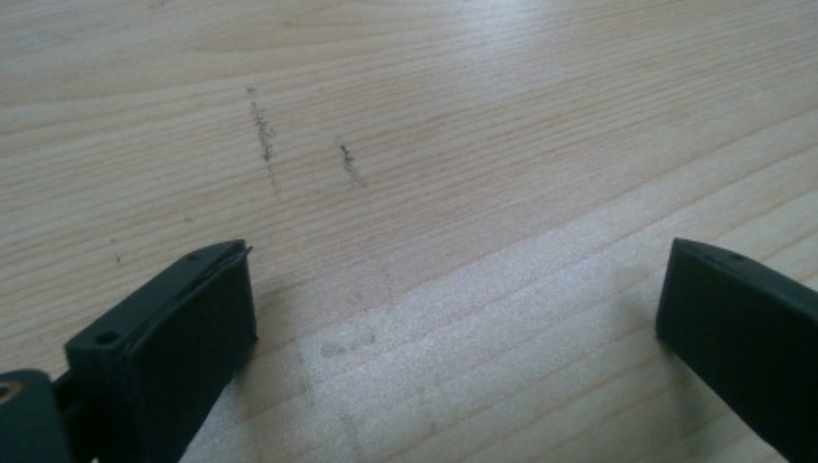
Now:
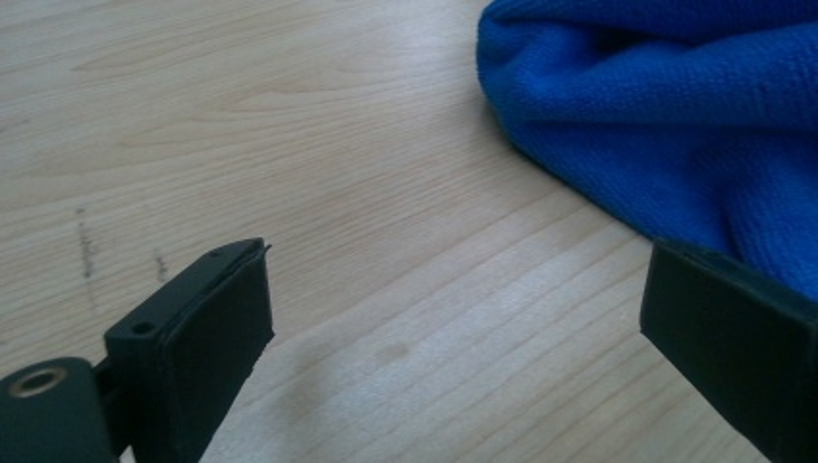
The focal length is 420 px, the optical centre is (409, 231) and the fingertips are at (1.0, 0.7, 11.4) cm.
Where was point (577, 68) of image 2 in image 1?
out of view
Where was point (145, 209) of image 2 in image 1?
[321, 93]
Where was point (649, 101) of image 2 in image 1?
out of view
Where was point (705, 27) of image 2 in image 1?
out of view
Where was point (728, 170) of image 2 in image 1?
out of view
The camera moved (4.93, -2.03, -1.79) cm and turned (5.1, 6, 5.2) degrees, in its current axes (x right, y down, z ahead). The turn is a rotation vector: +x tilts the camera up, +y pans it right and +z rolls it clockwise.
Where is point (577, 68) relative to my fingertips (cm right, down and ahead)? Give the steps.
Match in image 1: out of view, so can't triangulate
Depth ≈ 14.2 cm
Right of the camera = (x - centre x) × depth / focal length = (577 - 409) × 14.2 / 420 = 5.7 cm
Down from the camera = (y - centre y) × depth / focal length = (68 - 231) × 14.2 / 420 = -5.5 cm
From the fingertips = (right, down, depth) - fingertips = (5.7, -5.5, 14.2) - (1.0, 0.7, 11.4) = (4.7, -6.2, 2.8) cm
Would closing now pinch that exact spot? no
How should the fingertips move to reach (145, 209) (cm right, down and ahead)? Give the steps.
Match in image 1: (321, 93)
Lens distortion: small
Without the rotation = (321, 93) rotated by (-5.1, -6, -5.2) degrees = (266, 140)
Shift in x = 266 - 145 = 121 px
Pixels from centre = 266 - 409 = -143 px
Depth = (focal length × move right - pixels from centre × move ahead) / shift = (420 × 4.93 - (-143) × (-1.79)) / 121 = (2070.6 - 255.97) / 121 = 1814.63 / 121 = 15.0 cm
Right of the camera = (x - centre x) × depth / focal length = (145 - 409) × 15.0 / 420 = -9.4 cm
Down from the camera = (y - centre y) × depth / focal length = (209 - 231) × 15.0 / 420 = -0.8 cm
From the fingertips = (right, down, depth) - fingertips = (-9.4, -0.8, 15.0) - (1.0, 0.7, 11.4) = (-10.4, -1.5, 3.6) cm
Would closing now pinch that exact spot? no
